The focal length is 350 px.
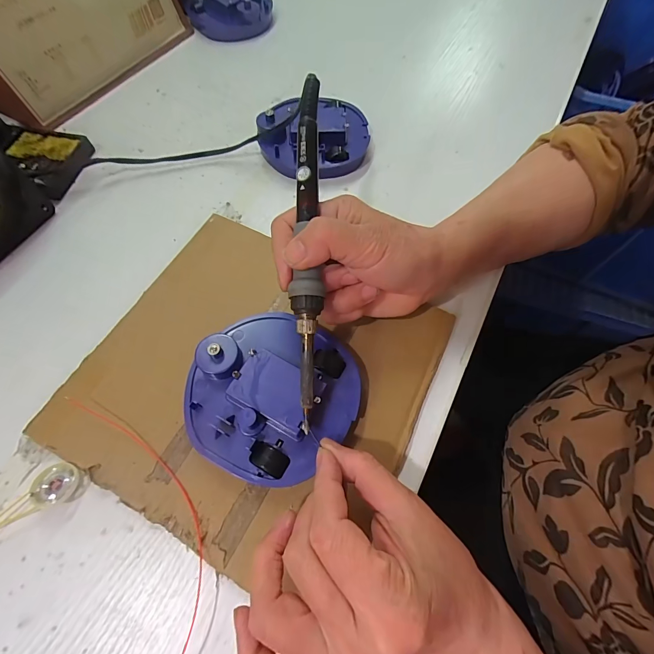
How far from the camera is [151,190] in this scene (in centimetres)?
32.8

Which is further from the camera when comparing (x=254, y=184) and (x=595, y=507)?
(x=254, y=184)

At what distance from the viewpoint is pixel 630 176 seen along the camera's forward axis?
254 millimetres

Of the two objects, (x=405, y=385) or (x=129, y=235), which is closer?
(x=405, y=385)

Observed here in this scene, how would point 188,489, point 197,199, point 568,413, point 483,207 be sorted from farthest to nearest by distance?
point 197,199, point 568,413, point 483,207, point 188,489

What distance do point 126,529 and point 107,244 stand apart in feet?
0.748

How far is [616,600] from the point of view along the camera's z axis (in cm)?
23.7

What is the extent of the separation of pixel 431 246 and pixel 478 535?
0.302 meters

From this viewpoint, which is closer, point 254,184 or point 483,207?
point 483,207

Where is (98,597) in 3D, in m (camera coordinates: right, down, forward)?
(-0.129, 0.152, 0.195)

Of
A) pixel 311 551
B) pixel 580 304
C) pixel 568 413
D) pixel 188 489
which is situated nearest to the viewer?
pixel 311 551

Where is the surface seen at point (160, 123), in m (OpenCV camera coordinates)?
(-0.183, -0.223, 0.379)

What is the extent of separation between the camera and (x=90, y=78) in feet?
1.240

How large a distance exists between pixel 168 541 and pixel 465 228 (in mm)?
271

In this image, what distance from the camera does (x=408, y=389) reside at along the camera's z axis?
0.239m

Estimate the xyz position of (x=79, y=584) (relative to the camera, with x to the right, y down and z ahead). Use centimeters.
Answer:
(-14.1, 14.7, 19.7)

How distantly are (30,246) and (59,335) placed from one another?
0.089 m

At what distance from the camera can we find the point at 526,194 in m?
0.255

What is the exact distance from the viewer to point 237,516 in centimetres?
20.7

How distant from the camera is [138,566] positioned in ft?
0.661

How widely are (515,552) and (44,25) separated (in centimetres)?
64.7

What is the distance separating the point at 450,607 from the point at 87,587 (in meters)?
0.197

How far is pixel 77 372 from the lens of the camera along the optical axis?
0.799 feet
